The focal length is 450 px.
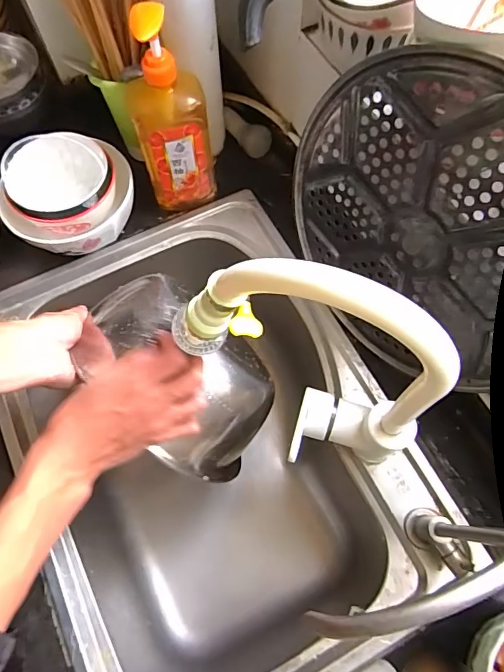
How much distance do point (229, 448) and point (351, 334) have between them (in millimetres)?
219

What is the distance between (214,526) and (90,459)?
374 mm

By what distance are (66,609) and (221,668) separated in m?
0.216

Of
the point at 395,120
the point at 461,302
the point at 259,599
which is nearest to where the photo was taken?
the point at 395,120

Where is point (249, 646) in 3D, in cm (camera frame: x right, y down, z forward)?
(-0.3, 39.1, 56.7)

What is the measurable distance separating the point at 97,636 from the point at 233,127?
697mm

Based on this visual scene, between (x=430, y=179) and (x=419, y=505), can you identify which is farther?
(x=419, y=505)

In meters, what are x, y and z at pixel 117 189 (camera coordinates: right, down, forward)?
(-0.185, -0.202, 0.619)

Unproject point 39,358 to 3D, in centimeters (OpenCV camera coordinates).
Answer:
(-18.6, 2.0, 39.2)

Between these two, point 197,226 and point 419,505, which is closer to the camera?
point 419,505

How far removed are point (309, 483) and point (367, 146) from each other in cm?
49.2

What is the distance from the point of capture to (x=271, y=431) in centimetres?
74.3

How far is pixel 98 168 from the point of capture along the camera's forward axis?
0.630m

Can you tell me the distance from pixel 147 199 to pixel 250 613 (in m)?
0.608

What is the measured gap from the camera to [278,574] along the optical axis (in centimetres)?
62.8

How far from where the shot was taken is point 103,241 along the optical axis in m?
0.623

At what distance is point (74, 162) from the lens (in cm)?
62.5

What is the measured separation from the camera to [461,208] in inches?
15.20

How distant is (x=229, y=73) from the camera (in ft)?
2.393

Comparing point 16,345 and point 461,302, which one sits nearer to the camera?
point 16,345

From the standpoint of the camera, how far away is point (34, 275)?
63.0 centimetres

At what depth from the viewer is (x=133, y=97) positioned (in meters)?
0.539

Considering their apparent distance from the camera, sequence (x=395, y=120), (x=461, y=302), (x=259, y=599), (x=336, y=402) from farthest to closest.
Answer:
(x=259, y=599) > (x=336, y=402) > (x=461, y=302) > (x=395, y=120)
